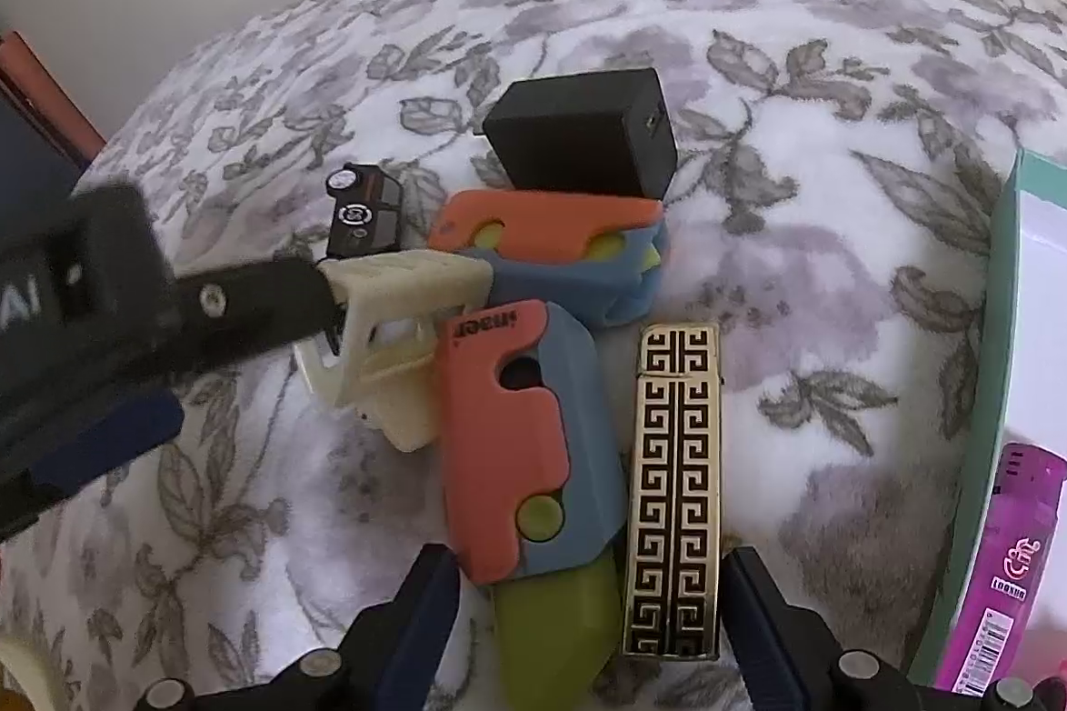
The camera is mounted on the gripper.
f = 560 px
When a scanner sweeps this picture from top to bottom, does it reach the black charger block located at (x=574, y=134) later than the gold-and-black patterned lighter?

No.

Counting pixel rows from the top of the image, which of the black charger block located at (x=574, y=134) or the gold-and-black patterned lighter has the lower row index?

The black charger block.

